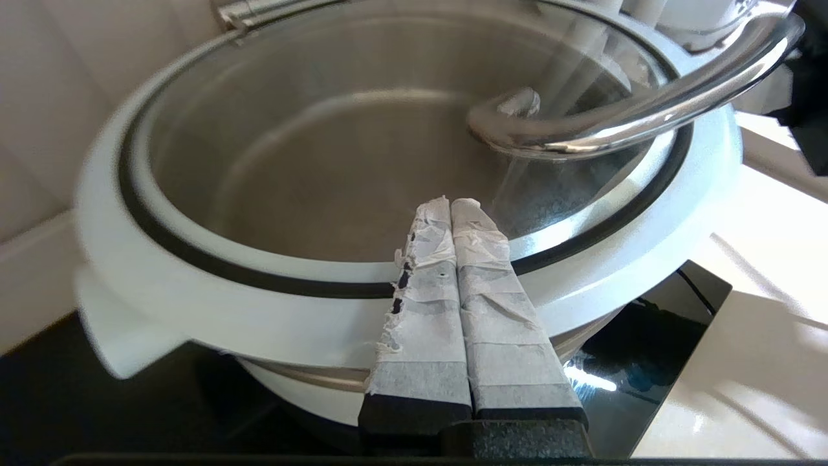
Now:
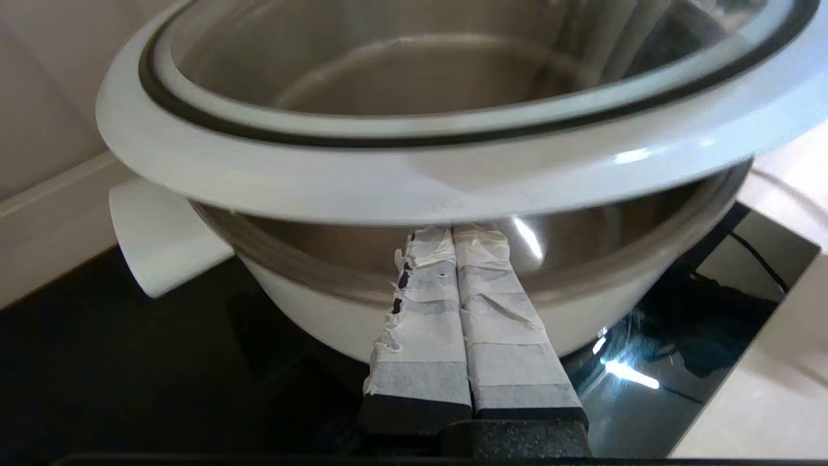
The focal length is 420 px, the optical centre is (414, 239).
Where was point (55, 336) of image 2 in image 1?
[15, 412]
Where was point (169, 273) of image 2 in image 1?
[142, 356]
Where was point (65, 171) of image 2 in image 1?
[18, 237]
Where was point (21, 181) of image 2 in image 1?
out of view
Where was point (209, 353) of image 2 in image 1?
[181, 419]
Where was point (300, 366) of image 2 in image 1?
[272, 426]
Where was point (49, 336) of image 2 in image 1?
[7, 413]
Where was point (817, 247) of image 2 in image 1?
[731, 286]
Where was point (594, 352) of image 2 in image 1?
hidden
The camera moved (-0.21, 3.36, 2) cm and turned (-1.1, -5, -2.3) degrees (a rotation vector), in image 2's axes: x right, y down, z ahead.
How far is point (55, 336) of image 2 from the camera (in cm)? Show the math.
Same point in image 1: (15, 412)
Lens distortion: small
Without the rotation = (15, 412) rotated by (1.1, 5, 2.3) degrees = (76, 376)
Shift in y = 376 - 336 = 40 px
Pixels from centre = 376 - 239 = 137 px
Depth = (focal length * move down - pixels from centre * move ahead) / shift = (420 * 3.36 - 137 * 2) / 40 = (1411.2 - 274) / 40 = 1137.2 / 40 = 28.4 cm
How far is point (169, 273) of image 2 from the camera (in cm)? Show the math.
Same point in image 1: (142, 356)
Lens distortion: small
Without the rotation = (142, 356) rotated by (1.1, 5, 2.3) degrees = (188, 332)
Shift in y = 332 - 273 = 59 px
Pixels from centre = 332 - 239 = 93 px
Depth = (focal length * move down - pixels from centre * move ahead) / shift = (420 * 3.36 - 93 * 2) / 59 = (1411.2 - 186) / 59 = 1225.2 / 59 = 20.8 cm
